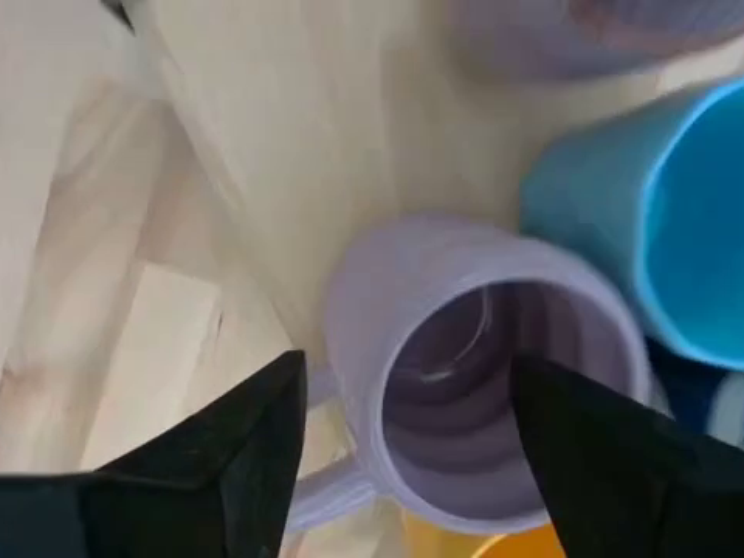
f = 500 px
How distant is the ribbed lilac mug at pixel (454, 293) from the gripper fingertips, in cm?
3.7 centimeters

